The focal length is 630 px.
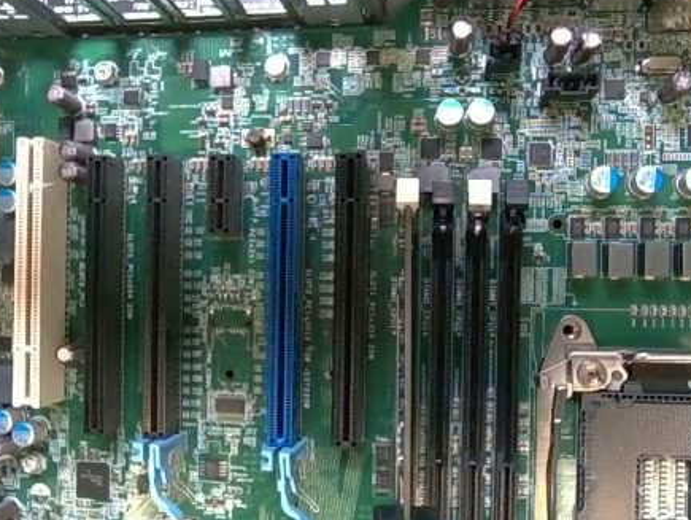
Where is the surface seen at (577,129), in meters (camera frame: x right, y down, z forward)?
(0.071, -0.040, 0.192)

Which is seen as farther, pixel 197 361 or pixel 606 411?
pixel 197 361

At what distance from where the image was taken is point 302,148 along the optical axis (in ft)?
0.670

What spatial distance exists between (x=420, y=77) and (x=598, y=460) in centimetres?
13.0

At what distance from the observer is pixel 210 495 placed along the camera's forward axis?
203mm

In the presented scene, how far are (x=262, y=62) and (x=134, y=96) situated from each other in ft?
0.147

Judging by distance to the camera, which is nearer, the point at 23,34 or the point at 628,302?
the point at 628,302

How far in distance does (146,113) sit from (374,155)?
78mm

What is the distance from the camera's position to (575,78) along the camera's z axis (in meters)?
0.185

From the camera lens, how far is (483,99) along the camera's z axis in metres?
0.188

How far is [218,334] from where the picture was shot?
0.205 metres

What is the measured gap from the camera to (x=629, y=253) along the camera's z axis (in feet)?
0.602

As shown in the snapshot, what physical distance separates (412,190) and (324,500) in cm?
10.2

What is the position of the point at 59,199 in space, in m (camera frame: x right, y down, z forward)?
(-0.094, -0.020, 0.207)

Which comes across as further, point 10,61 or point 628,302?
point 10,61

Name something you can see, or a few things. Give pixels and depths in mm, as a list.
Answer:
- empty CPU socket (669, 487): 182 mm

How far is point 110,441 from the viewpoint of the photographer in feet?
0.684

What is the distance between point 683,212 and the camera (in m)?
0.186
